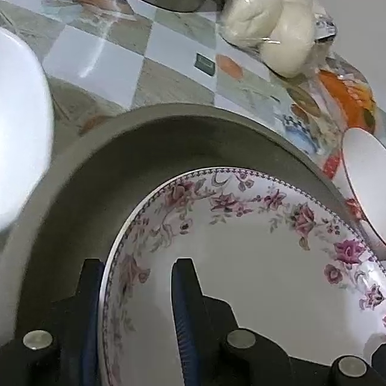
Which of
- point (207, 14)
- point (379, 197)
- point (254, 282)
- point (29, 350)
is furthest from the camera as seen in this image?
point (207, 14)

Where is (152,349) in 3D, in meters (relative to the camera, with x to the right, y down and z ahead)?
(-0.013, 0.057, 0.126)

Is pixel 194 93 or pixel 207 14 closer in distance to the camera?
pixel 194 93

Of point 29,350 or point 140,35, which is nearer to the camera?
point 29,350

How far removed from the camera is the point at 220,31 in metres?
0.358

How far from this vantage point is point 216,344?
0.271ft

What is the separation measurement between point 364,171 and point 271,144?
5.94 inches

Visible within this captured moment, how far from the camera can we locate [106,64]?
0.826 ft

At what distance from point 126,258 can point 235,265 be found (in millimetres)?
74

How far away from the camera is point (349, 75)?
0.502 meters

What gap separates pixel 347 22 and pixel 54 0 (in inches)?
16.36

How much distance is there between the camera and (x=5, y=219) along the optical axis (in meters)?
0.109

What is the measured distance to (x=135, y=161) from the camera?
6.37 inches

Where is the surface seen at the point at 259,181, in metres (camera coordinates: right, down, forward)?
(0.034, -0.006, 0.189)

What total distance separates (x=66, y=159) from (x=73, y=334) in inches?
2.84

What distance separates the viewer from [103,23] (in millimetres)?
274

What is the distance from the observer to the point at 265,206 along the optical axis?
0.640 feet
